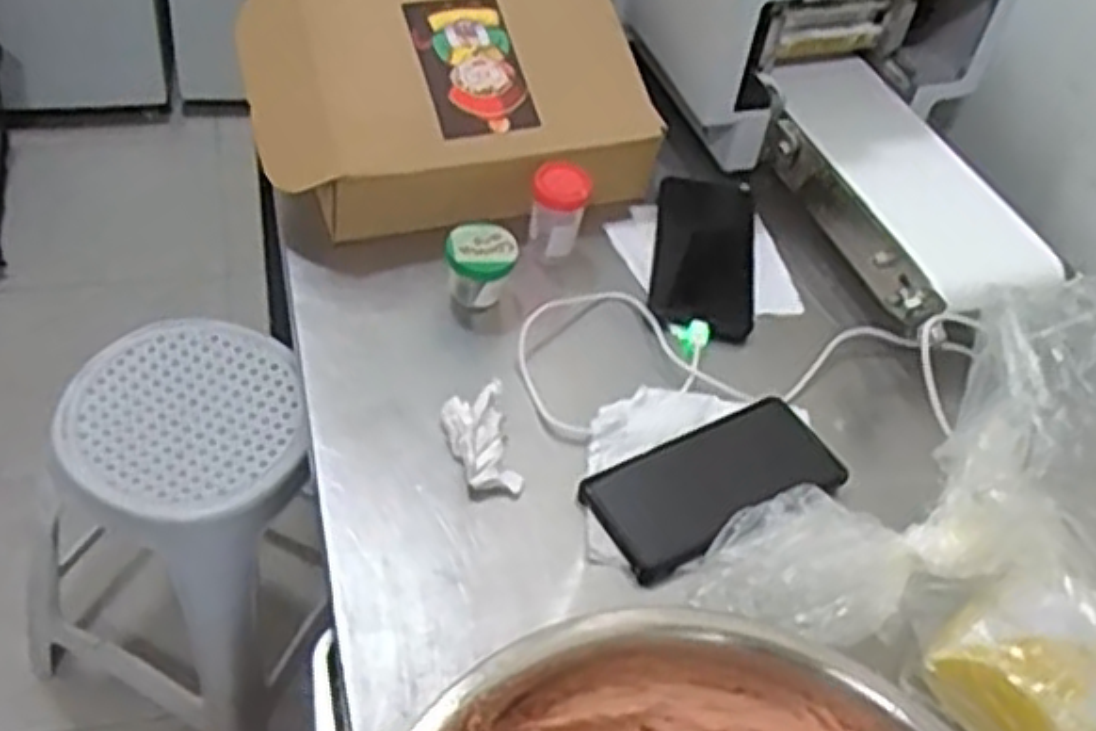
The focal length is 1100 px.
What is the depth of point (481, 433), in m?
0.69
